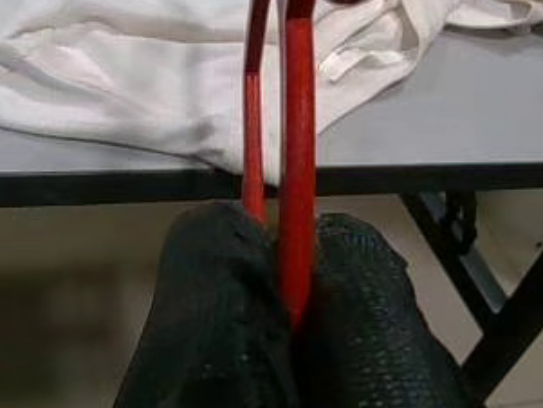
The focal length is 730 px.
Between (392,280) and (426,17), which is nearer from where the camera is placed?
(392,280)

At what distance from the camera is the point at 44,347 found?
0.965 meters

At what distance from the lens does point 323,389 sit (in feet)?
0.211

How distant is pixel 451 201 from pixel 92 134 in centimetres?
46.4

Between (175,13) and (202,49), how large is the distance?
0.024m

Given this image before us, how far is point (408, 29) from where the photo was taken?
378 millimetres

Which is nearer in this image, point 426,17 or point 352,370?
point 352,370

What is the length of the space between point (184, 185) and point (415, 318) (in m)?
0.214

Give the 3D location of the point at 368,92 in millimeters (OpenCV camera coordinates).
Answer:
(44, -51, 338)

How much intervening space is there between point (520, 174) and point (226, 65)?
0.474 feet

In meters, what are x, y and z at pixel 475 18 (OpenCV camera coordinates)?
(0.114, -0.105, 0.415)

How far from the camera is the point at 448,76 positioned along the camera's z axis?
14.83 inches

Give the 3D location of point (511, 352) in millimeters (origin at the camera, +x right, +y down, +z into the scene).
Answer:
(193, 120, 613)

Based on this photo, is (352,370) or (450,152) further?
(450,152)

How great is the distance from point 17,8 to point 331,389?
280 millimetres

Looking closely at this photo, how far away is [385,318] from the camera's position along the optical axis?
6.9 cm

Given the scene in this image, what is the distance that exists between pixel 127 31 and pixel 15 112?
7.5cm

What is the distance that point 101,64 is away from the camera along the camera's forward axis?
294 mm

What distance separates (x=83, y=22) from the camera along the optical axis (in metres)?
0.308

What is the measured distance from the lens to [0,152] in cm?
25.6

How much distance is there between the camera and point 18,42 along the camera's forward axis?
28.4cm
